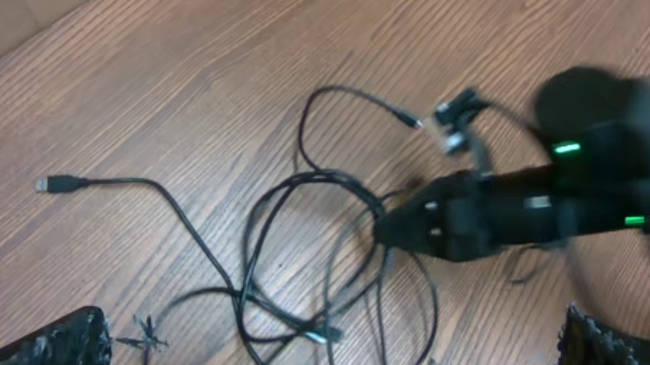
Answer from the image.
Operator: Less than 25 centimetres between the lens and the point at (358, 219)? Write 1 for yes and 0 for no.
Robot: 0
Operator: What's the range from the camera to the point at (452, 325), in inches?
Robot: 19.2 inches
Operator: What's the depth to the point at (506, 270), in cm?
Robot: 51.6 centimetres
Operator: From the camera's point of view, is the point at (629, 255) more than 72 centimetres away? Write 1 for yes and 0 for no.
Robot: 0
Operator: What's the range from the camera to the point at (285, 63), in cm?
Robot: 55.3 centimetres
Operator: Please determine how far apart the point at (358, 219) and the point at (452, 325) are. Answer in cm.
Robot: 14.7 centimetres
